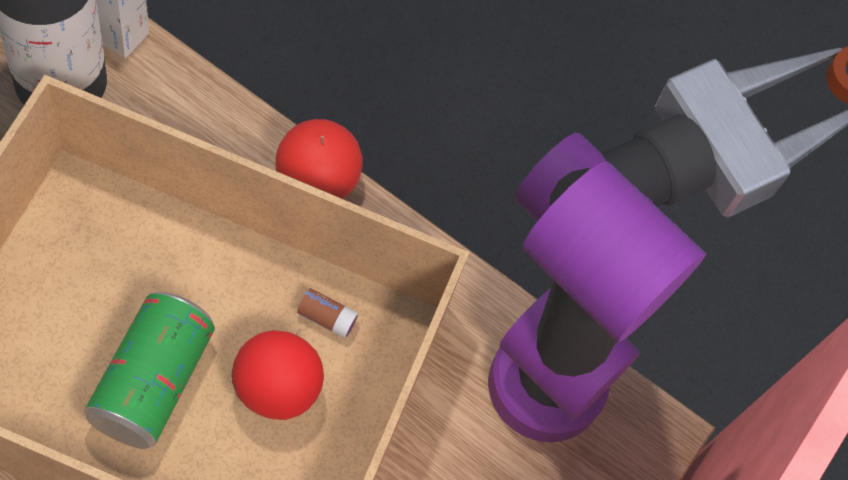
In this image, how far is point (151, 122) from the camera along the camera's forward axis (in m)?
1.132

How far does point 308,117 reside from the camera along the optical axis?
7.661 ft

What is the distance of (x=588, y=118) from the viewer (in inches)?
95.11

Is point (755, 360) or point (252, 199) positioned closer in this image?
point (252, 199)

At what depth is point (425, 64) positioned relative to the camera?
2.419 metres

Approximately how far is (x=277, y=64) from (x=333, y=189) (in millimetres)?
1215

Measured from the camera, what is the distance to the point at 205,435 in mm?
1139

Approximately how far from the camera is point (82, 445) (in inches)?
44.10

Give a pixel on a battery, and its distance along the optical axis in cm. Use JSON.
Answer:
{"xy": [327, 313], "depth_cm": 117.7}

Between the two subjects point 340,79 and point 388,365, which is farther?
point 340,79

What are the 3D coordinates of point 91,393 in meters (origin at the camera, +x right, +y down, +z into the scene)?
(-0.290, 0.134, 1.141)

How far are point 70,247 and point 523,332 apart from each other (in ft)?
1.396

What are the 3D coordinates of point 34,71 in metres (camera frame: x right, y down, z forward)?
(-0.352, -0.152, 1.184)

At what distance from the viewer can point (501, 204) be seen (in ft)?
7.585

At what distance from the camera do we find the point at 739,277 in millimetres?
2313

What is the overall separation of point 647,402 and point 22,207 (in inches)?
23.69

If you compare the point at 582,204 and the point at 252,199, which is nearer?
the point at 582,204

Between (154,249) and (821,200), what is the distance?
61.03 inches
